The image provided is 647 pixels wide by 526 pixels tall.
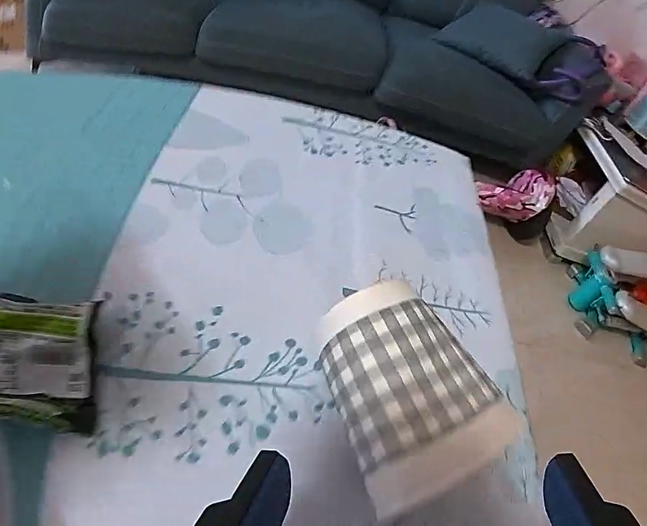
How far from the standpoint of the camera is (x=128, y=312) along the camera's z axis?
19.1 cm

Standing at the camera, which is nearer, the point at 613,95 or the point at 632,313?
the point at 632,313

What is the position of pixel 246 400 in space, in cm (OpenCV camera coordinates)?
(-3.3, 5.5, 17.8)

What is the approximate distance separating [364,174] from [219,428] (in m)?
0.196

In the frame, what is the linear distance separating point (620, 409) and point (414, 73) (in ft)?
3.898

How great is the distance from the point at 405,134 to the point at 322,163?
0.104 m

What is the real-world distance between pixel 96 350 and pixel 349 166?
19.9cm

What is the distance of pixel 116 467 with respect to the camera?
0.479 ft

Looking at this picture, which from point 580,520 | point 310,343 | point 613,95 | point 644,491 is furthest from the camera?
point 613,95

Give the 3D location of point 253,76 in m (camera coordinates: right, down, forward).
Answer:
(-0.225, -0.556, 1.252)

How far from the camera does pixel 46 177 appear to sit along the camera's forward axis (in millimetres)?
231

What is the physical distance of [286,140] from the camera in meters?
0.305

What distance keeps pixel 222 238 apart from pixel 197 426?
101 mm

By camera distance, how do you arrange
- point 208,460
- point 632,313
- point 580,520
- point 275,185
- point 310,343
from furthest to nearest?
point 632,313
point 275,185
point 310,343
point 208,460
point 580,520

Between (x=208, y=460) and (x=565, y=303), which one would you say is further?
(x=565, y=303)

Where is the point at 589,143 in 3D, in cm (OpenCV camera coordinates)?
(87.9, -45.5, 132.3)

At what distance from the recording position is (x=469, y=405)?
0.161 meters

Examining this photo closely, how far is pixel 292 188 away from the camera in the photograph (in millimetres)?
272

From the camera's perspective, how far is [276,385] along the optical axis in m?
0.186

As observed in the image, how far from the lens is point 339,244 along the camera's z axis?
0.251m

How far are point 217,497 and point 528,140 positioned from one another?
147.9 cm

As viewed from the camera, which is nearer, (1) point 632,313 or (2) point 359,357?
(2) point 359,357

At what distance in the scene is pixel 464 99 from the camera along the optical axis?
1265 mm
